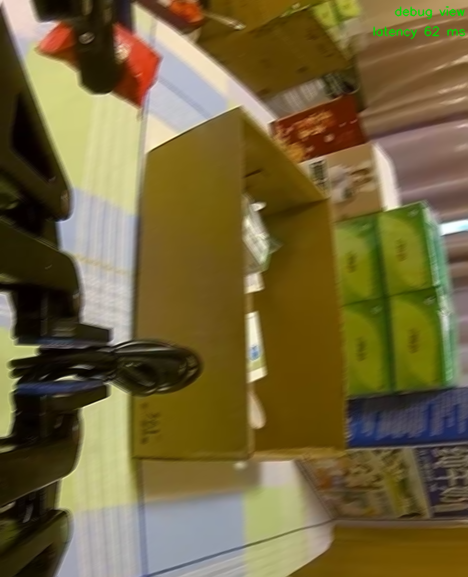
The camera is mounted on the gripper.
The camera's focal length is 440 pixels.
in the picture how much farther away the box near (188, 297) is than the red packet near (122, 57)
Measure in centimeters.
20.4

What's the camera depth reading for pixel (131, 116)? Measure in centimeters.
49.4

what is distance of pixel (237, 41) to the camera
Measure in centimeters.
125.3

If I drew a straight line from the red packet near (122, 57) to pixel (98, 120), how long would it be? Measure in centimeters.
28.2

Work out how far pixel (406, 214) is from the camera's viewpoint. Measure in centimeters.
63.1

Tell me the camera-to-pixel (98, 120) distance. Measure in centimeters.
44.9

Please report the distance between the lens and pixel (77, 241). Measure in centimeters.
39.7

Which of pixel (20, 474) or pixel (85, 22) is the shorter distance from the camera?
pixel (20, 474)

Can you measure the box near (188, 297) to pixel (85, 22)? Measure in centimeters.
27.0

